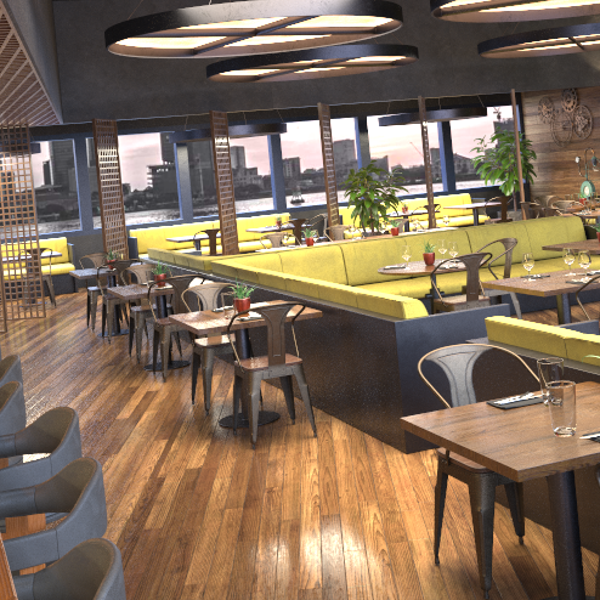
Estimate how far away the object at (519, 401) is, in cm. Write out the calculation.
Edges: (488, 404), (544, 395)
Actual size ≈ 22.7 cm
Apparent size = √((544 − 488)² + (404 − 395)²) = 57 px
Focal length ≈ 1080 px
Distance = focal length × actual size ÷ apparent size = 1080 × 22.7 ÷ 57 = 430.1 cm
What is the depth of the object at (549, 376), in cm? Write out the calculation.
Edges: (539, 359), (547, 404)
Actual size ≈ 17.9 cm
Apparent size = √((547 − 539)² + (404 − 359)²) = 46 px
Distance = focal length × actual size ÷ apparent size = 1080 × 17.9 ÷ 46 = 420.3 cm
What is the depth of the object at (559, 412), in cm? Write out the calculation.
Edges: (560, 380), (560, 436)
Actual size ≈ 19.8 cm
Apparent size = 436 − 380 = 56 px
Distance = focal length × actual size ÷ apparent size = 1080 × 19.8 ÷ 56 = 381.9 cm
